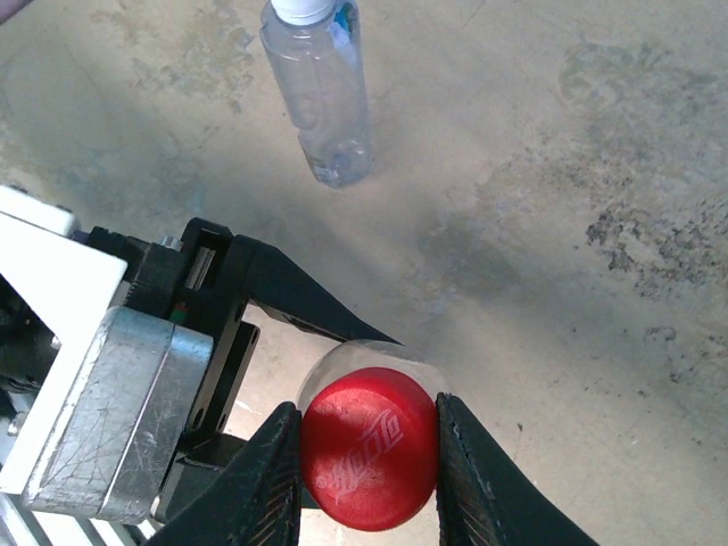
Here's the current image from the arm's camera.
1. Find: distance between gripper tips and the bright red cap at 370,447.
0.8 cm from the fingertips.
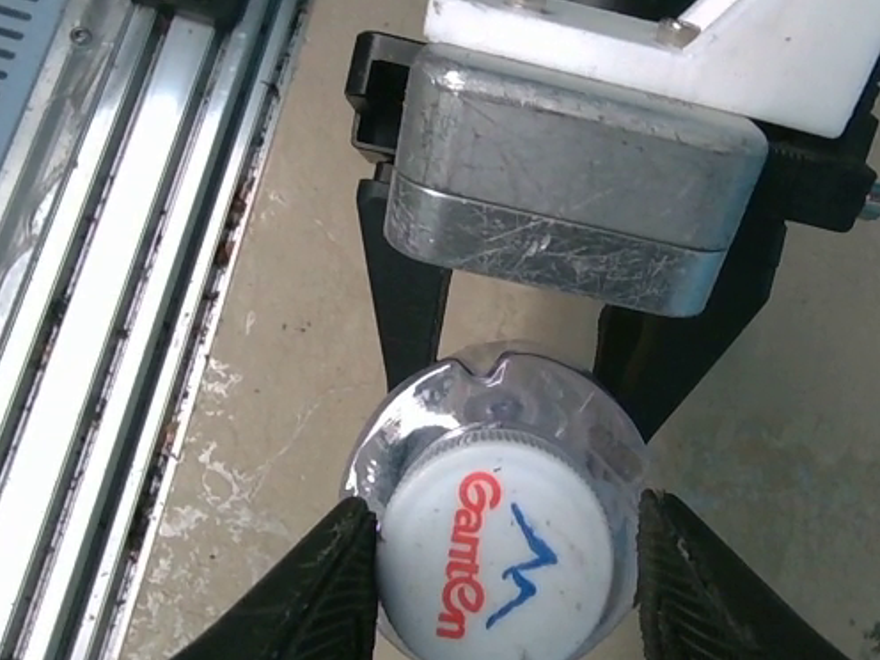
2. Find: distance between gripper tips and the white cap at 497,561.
0.8 cm from the fingertips.
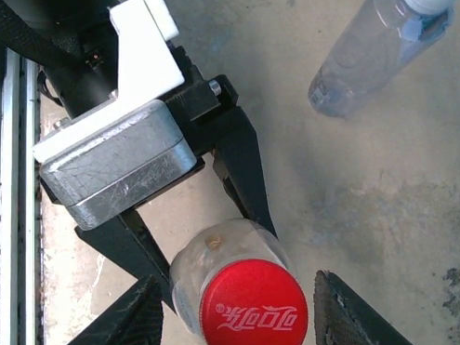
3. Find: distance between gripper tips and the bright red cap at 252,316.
0.9 cm from the fingertips.
